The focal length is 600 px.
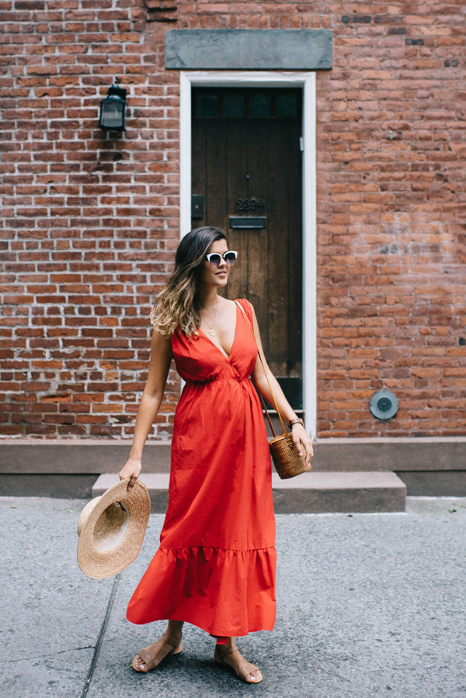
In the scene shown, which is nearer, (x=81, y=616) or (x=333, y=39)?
(x=81, y=616)

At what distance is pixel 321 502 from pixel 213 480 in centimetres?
231

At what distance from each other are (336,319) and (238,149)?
1.73 metres

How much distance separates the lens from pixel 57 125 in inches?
194

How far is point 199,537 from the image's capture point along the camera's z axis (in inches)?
99.8

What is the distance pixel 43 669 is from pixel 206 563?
2.87 ft

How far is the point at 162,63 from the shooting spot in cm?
491

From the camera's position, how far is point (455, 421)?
5109 millimetres

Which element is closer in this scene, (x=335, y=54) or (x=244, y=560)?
(x=244, y=560)

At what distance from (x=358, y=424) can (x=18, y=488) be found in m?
2.88

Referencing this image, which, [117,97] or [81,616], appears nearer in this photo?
[81,616]

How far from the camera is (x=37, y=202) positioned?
16.3 ft

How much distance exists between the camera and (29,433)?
5.04 metres

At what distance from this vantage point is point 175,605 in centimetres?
257

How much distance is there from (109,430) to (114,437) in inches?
2.8

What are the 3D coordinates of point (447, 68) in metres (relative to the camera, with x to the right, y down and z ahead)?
(1.79, -2.34, 5.00)

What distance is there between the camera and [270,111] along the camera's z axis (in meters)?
5.24

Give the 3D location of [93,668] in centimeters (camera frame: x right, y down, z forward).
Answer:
(-61, 141, 263)

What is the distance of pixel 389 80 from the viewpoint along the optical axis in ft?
16.3

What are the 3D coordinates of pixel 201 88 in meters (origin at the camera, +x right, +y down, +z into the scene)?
(-0.27, -2.25, 5.18)

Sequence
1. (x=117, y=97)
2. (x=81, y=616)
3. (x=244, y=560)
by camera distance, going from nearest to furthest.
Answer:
(x=244, y=560) < (x=81, y=616) < (x=117, y=97)

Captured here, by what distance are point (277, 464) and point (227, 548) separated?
0.41m

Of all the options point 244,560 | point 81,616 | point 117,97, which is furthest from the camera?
point 117,97
